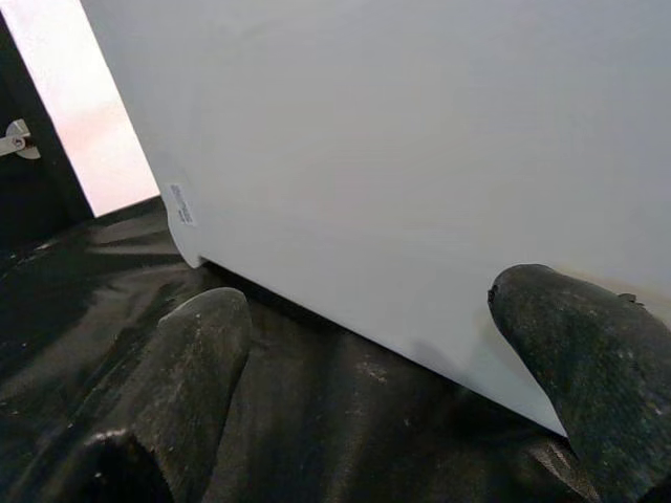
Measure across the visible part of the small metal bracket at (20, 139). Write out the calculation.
Real size ~ 5.3 cm
Endpoints: (20, 118), (20, 155)
Size in pixels = 155 - 118 = 37 px
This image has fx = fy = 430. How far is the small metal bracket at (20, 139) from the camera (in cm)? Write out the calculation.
Depth = focal length * real size / size in pixels = 430 * 5.3 / 37 = 61.6 cm
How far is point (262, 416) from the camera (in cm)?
19.9
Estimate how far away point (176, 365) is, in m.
0.07
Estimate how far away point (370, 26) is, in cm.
13.8
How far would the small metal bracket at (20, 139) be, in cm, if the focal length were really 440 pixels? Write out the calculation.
Depth = focal length * real size / size in pixels = 440 * 5.3 / 37 = 63.0 cm
